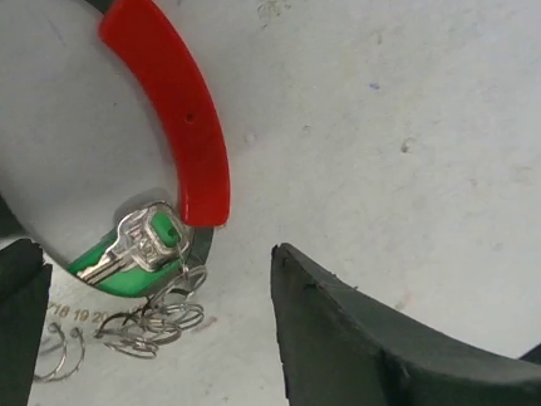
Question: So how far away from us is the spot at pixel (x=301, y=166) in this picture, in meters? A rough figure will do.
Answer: Approx. 0.20m.

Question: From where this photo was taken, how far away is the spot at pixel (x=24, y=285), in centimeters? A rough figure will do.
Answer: Approx. 12cm.

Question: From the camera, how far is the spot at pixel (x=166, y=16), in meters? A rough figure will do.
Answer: Approx. 0.15m.

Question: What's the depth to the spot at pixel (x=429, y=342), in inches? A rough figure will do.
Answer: Approx. 3in.

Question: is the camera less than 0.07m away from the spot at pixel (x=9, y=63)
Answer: No.

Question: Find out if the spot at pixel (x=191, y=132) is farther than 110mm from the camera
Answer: Yes.

